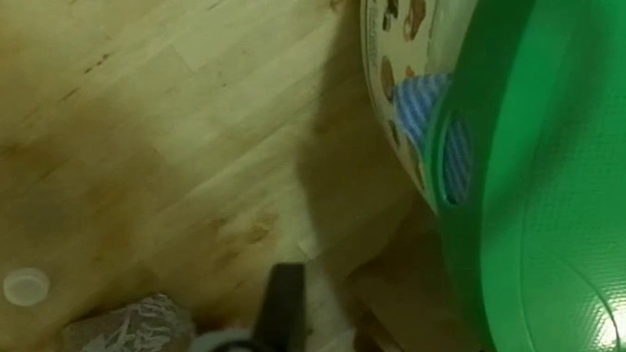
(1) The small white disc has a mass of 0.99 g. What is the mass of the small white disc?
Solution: 0.99 g
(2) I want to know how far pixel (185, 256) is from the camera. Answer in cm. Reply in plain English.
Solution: The camera is 51.4 cm from pixel (185, 256).
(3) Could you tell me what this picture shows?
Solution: A wooden surface with a large green object and a patterned container on the right, a small white disc at the left, and a crinkly clear-looking item and a dark part at the bottom.
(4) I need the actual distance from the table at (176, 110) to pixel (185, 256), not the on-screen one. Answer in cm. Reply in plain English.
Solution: ~12.0 cm
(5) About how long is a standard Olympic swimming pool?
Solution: 50 metres
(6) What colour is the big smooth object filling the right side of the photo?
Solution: Bright green
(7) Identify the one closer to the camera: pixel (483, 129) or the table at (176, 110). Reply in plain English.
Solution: Pixel (483, 129) is closer to the camera.
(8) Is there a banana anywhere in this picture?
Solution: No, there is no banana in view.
